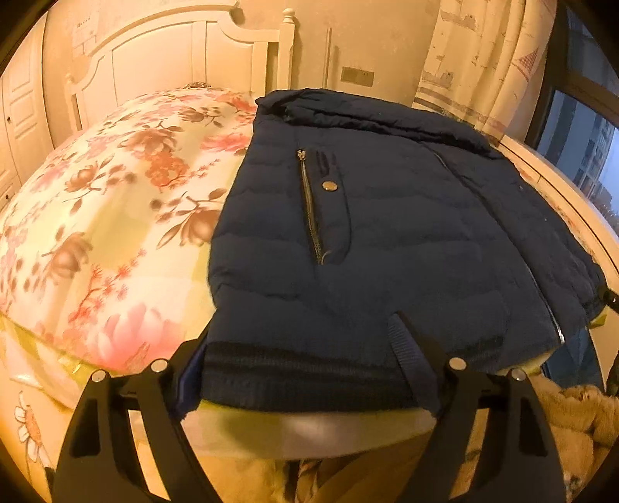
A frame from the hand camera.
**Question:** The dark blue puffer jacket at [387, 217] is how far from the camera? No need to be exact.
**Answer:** 7in, roughly.

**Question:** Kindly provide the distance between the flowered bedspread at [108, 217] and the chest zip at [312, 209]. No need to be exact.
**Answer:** It's about 6in.

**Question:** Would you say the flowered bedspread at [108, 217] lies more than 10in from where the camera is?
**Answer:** No.

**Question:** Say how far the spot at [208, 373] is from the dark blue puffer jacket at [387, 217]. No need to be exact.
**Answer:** Estimated: 6in.

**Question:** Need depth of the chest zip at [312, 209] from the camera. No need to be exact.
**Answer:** 6in, roughly.

